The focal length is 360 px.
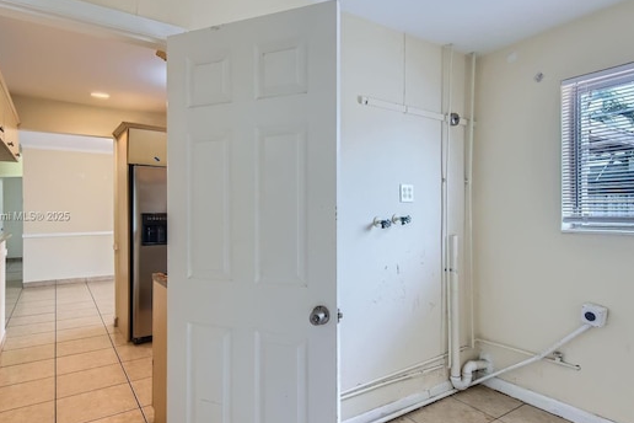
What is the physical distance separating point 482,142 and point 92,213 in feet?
21.2

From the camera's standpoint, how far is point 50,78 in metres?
3.21

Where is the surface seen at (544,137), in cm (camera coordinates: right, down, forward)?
(150, -49, 242)

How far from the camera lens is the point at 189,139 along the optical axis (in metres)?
1.52

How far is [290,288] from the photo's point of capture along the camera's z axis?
139 cm

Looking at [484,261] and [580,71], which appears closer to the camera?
[580,71]

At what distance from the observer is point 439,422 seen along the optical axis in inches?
88.7

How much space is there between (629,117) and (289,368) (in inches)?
90.8

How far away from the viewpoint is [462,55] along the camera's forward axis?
8.95 ft

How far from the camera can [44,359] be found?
3041mm

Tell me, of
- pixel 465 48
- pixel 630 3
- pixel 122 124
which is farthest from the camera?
pixel 122 124

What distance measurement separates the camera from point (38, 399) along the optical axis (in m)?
2.41

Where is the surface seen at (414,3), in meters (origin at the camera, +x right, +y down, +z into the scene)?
(0.55, -1.17, 2.06)

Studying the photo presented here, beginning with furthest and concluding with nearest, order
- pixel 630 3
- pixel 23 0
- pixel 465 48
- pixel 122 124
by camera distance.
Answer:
pixel 122 124 → pixel 465 48 → pixel 630 3 → pixel 23 0

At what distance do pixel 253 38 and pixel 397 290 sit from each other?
1735mm

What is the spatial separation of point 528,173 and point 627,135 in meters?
0.54

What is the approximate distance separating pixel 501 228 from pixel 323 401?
6.41 ft

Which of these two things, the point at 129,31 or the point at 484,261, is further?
the point at 484,261

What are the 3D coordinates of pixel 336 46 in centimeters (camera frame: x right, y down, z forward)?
(7, -61, 135)

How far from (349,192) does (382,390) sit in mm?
1293

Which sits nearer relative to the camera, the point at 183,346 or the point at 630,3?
the point at 183,346

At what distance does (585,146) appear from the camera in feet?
7.39

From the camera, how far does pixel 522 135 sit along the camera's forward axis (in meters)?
2.52
